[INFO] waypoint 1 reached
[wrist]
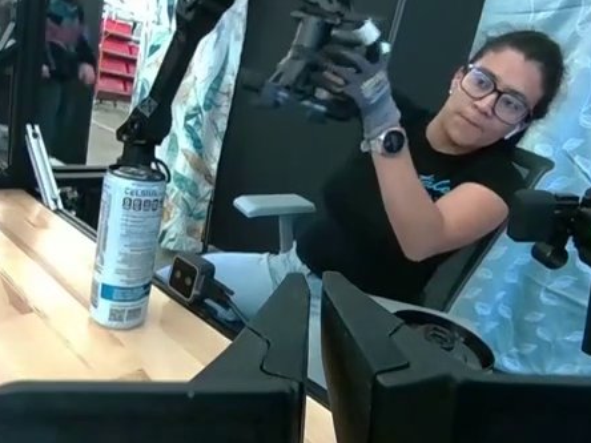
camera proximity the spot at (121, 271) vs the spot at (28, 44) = spot at (121, 271)
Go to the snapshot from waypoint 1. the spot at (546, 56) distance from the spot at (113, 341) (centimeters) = 68
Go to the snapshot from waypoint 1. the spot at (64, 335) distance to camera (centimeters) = 39
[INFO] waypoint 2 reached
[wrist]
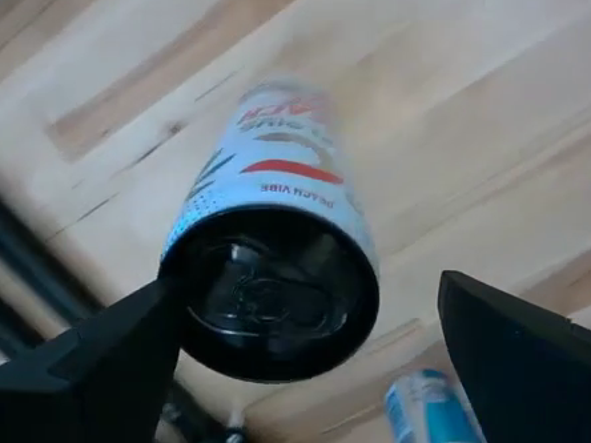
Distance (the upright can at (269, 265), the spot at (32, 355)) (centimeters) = 5
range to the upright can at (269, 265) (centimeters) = 10
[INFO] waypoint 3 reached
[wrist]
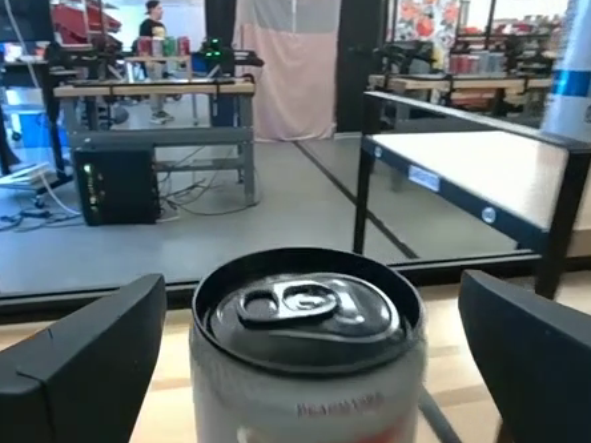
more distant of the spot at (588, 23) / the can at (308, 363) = spot at (588, 23)
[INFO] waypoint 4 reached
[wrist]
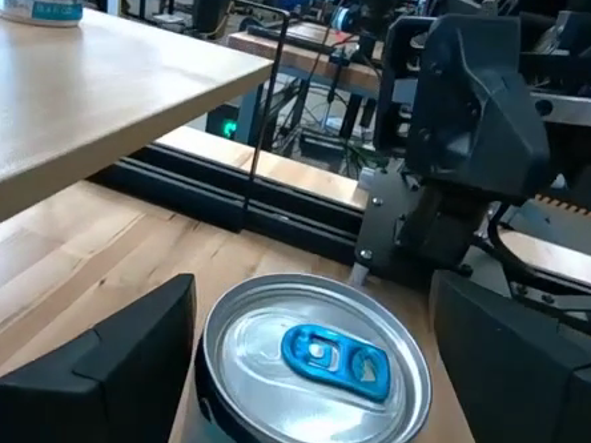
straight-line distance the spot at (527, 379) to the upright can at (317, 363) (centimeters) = 4
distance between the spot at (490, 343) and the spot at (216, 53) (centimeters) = 25
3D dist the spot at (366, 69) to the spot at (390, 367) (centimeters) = 130
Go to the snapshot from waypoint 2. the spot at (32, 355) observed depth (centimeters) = 6
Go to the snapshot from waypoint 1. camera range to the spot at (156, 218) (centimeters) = 41
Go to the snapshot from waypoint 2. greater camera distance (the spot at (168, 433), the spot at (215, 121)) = spot at (168, 433)
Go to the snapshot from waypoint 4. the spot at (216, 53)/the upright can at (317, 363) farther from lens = spot at (216, 53)
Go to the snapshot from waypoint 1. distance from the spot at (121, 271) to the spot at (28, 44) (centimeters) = 45
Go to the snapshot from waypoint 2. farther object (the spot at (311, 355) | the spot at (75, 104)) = spot at (75, 104)
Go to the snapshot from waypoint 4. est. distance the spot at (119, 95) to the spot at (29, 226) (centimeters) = 20
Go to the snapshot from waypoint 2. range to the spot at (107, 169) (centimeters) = 25
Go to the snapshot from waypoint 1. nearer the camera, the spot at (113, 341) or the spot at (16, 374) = spot at (16, 374)
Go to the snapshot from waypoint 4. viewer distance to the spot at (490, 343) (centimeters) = 8
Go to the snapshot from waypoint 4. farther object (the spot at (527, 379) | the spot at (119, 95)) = spot at (119, 95)
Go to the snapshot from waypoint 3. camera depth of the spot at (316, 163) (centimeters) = 436
